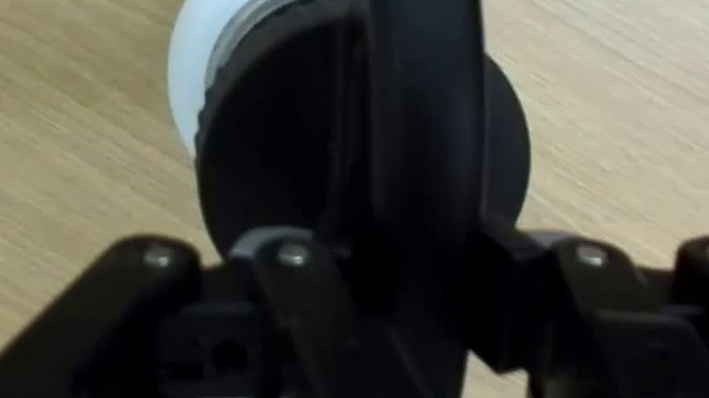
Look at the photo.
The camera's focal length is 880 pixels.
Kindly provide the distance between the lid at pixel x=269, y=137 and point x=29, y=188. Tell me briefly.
The distance of the lid at pixel x=269, y=137 from point x=29, y=188 is about 31.9 cm.

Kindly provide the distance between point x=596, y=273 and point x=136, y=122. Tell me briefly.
The distance of point x=596, y=273 from point x=136, y=122 is about 35.7 cm.

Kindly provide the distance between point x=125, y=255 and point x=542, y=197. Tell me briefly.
The distance of point x=125, y=255 from point x=542, y=197 is about 38.0 cm.

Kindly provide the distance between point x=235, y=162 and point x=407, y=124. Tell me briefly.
The distance of point x=235, y=162 from point x=407, y=124 is about 5.3 cm.

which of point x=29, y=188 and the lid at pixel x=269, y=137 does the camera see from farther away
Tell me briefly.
For point x=29, y=188 versus the lid at pixel x=269, y=137, the deeper object is point x=29, y=188.

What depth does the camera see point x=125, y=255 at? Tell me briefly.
In camera coordinates, point x=125, y=255 has a depth of 12.3 cm.

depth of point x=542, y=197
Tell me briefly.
The depth of point x=542, y=197 is 48.0 cm.

